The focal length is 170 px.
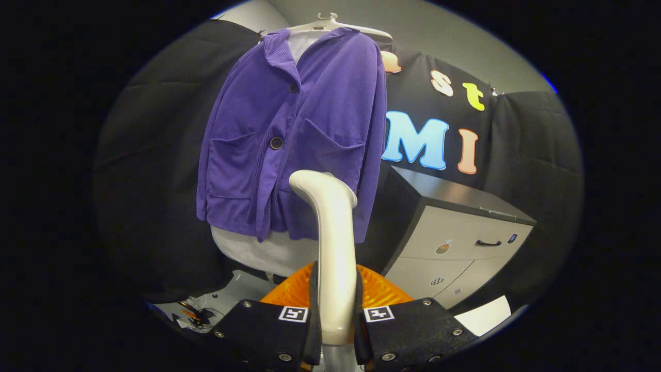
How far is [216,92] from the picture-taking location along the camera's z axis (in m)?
0.588

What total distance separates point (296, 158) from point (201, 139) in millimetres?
756

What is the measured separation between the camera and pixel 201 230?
69.2 centimetres

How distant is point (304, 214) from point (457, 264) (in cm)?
42.2

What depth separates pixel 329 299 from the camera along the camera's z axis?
8.4 cm

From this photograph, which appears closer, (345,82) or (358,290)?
(358,290)

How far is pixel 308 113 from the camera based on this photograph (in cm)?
24.1

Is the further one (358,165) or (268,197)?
(358,165)

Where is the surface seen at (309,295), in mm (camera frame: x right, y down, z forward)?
(-16, 70, 83)

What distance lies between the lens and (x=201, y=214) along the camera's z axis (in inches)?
11.55

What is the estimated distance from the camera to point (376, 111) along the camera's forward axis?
10.76 inches

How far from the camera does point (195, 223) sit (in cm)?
66.1

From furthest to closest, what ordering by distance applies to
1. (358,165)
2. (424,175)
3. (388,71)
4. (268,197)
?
(388,71) > (424,175) > (358,165) > (268,197)

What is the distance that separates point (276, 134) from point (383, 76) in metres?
0.255

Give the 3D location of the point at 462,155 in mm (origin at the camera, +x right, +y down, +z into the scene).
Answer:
(695, -236, 717)

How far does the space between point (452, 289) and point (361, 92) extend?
699 mm

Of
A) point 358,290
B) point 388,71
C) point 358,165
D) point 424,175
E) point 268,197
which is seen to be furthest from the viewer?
point 388,71

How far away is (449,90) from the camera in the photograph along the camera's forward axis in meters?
0.650

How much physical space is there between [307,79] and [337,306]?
351mm

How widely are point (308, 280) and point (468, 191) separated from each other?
0.573m

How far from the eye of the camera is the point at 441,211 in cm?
28.5

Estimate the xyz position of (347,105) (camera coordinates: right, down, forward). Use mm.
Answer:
(20, -175, 258)

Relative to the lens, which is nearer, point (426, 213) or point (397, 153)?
point (426, 213)
